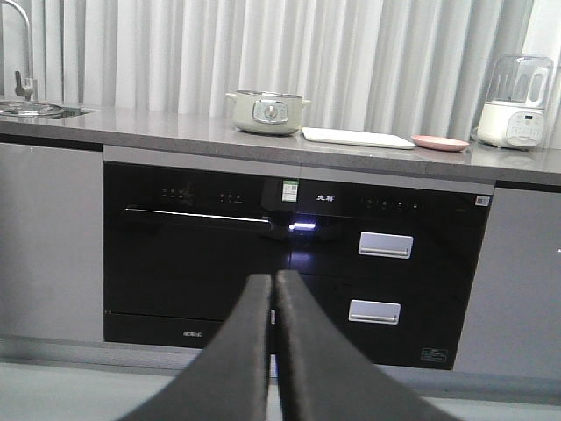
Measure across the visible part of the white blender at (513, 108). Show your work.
Real span ≈ 36.5 cm
Opposite edges: (509, 147), (520, 54)
Span in the image = √((520 − 509)² + (147 − 54)²) = 94 px
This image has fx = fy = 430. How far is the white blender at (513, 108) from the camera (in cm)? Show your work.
Distance = focal length × real span ÷ span in the image = 430 × 36.5 ÷ 94 = 167.0 cm
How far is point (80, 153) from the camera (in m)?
1.284
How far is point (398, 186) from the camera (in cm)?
132.4
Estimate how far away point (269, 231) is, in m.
1.342
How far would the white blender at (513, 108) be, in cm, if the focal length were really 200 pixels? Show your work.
Distance = focal length × real span ÷ span in the image = 200 × 36.5 ÷ 94 = 77.7 cm
